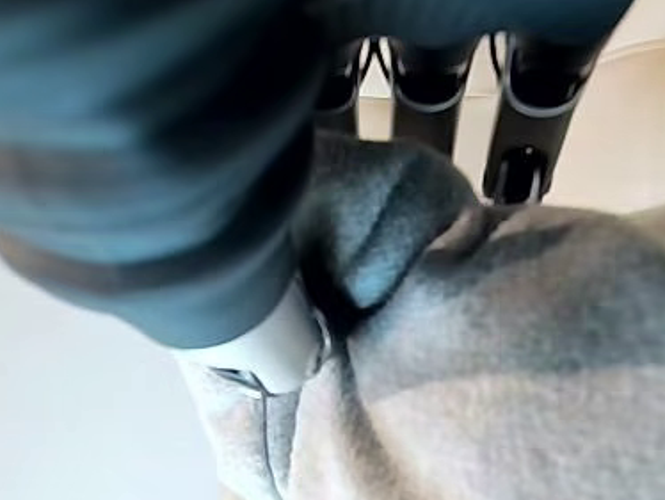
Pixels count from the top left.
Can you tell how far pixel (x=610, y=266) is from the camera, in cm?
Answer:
The camera depth at pixel (x=610, y=266) is 9 centimetres.
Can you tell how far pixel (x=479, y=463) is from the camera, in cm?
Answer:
The camera depth at pixel (x=479, y=463) is 8 centimetres.
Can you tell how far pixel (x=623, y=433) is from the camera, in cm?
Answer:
The camera depth at pixel (x=623, y=433) is 8 centimetres.
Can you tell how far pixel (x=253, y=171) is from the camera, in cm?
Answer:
The camera depth at pixel (x=253, y=171) is 7 centimetres.
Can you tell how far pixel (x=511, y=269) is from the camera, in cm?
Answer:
The camera depth at pixel (x=511, y=269) is 9 centimetres.
